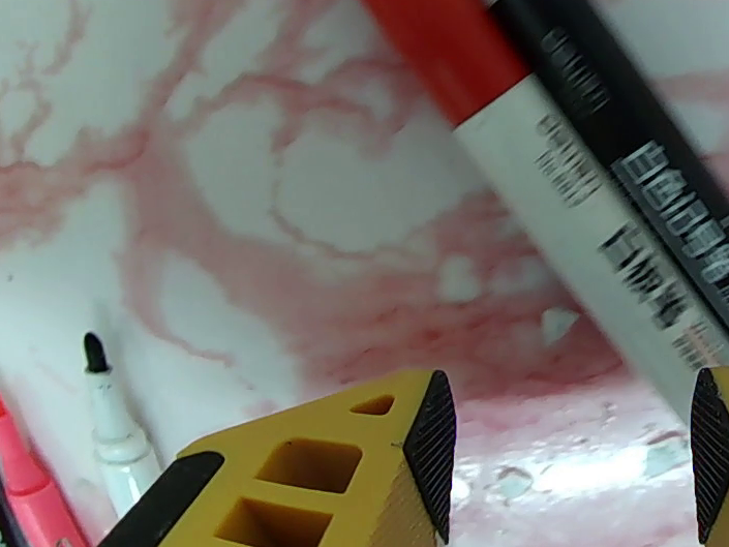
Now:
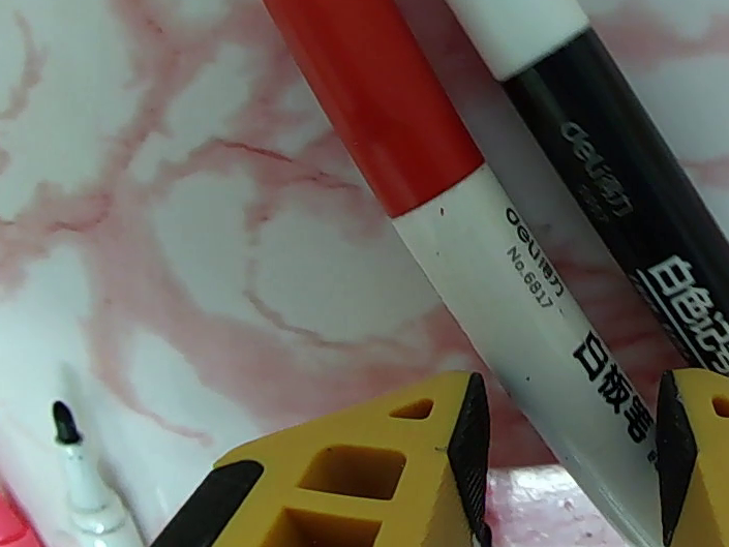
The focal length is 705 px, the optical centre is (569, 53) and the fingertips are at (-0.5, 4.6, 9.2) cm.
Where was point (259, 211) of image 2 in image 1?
[283, 136]
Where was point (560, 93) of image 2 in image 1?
[542, 15]
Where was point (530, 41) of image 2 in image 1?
out of view
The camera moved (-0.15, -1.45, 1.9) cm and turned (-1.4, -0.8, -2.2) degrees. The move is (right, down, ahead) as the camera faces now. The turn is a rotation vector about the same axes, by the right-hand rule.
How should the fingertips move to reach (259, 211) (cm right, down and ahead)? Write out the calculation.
Match in image 1: (283, 136)
Lens distortion: too large to triangulate
Depth by eye ~ 9.8 cm
Right of the camera ~ -4.8 cm
Down from the camera ~ 2.4 cm
From the fingertips = (right, down, depth) - fingertips = (-4.8, 2.4, 9.8) - (-0.5, 4.6, 9.2) = (-4.3, -2.2, 0.6) cm
If I closed now, would that point be between the fingertips? no
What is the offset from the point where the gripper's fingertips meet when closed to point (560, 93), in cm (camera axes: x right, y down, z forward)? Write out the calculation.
Match in image 1: (542, 15)
Lens distortion: small
With the camera's turn undone = (542, 15) rotated by (1.4, 0.8, 2.2) degrees = (554, -3)
Shift in y = -3 - 93 = -96 px
Pixels from centre = -3 - 53 = -56 px
Depth = (focal length * move down - pixels from centre * move ahead) / shift = (705 * (-1.45) - (-56) * 1.9) / (-96) = (-1022.25 - (-106.4)) / (-96) = -915.85 / (-96) = 9.5 cm
Right of the camera = (x - centre x) * depth / focal length = (560 - 569) * 9.5 / 705 = -0.1 cm
Down from the camera = (y - centre y) * depth / focal length = (93 - 53) * 9.5 / 705 = 0.5 cm
From the fingertips = (right, down, depth) - fingertips = (-0.1, 0.5, 9.5) - (-0.5, 4.6, 9.2) = (0.4, -4.1, 0.3) cm
If I closed now, would that point be between the fingertips? no
